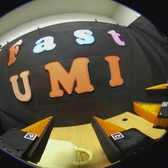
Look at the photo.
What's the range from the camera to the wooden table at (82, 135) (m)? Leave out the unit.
0.512
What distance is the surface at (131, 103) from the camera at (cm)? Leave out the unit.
74.7
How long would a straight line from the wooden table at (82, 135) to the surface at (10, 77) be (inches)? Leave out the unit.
39.7
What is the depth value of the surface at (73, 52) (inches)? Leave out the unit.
24.6
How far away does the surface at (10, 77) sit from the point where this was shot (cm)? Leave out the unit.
52.0
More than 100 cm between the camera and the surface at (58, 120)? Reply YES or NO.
NO
